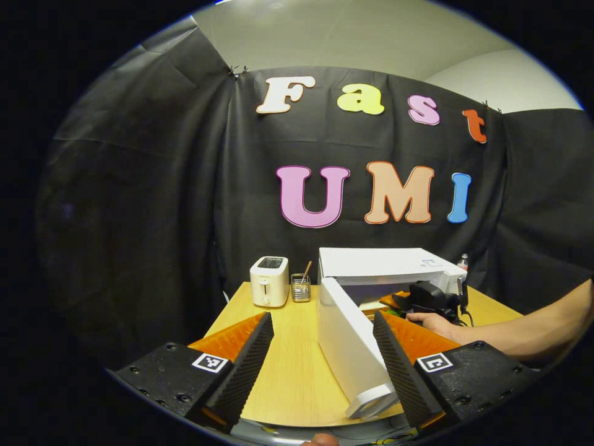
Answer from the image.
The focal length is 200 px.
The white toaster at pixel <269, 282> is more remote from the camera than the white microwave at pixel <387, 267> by 179 mm.
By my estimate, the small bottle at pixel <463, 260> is 644 mm from the camera.
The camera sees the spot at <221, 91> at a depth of 724 mm.
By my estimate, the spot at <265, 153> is 821 mm from the camera.
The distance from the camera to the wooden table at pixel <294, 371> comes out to 330 mm.
